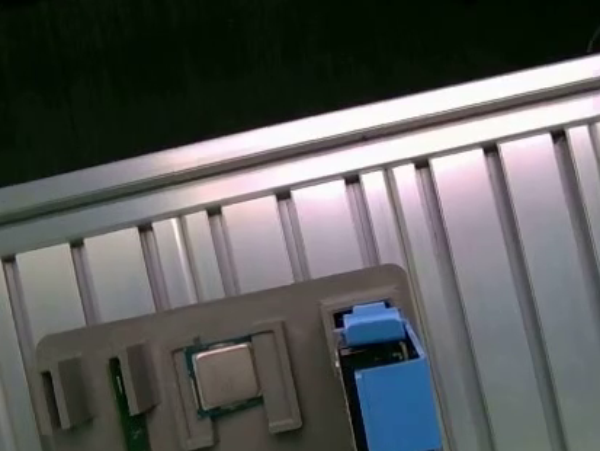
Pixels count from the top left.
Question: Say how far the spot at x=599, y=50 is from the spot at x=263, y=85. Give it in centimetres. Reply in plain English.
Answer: Around 68.2 cm, point to point.

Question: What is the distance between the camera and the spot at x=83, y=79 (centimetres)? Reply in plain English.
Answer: Depth: 123.6 cm.

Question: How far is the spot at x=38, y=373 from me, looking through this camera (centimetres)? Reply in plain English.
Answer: Estimated at 30.0 cm.

